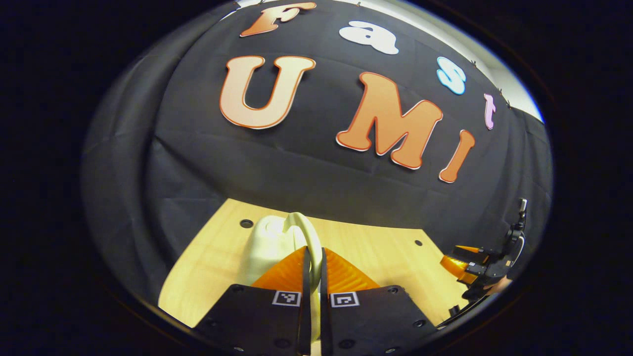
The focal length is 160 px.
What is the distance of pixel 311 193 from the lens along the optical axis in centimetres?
66.9

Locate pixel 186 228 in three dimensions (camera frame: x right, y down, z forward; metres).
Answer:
(-0.723, 0.297, 0.617)

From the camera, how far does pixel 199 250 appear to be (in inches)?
15.24

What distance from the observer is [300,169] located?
0.60m

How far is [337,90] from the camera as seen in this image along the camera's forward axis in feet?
1.44

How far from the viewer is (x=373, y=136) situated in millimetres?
525

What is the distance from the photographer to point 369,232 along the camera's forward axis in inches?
29.30

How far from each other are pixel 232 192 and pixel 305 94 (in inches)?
22.43

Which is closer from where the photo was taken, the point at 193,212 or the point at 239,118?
the point at 239,118

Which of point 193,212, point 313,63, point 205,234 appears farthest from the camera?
point 193,212

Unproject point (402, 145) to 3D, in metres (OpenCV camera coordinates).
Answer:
(0.335, -0.159, 0.540)

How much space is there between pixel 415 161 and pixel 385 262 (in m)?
0.51

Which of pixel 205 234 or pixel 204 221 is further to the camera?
pixel 204 221

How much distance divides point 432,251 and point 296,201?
822 millimetres

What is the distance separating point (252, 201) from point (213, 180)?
0.22 m

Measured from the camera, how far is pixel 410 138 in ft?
1.72

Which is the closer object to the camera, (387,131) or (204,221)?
(387,131)

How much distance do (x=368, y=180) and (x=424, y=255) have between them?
563mm

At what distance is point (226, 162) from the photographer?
1.915 feet

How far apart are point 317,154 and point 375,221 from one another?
502 mm

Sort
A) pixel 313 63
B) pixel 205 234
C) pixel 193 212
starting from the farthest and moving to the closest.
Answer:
1. pixel 193 212
2. pixel 205 234
3. pixel 313 63

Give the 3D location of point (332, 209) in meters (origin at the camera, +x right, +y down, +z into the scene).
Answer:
(0.071, 0.149, 0.717)

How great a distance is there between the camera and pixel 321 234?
0.67 m
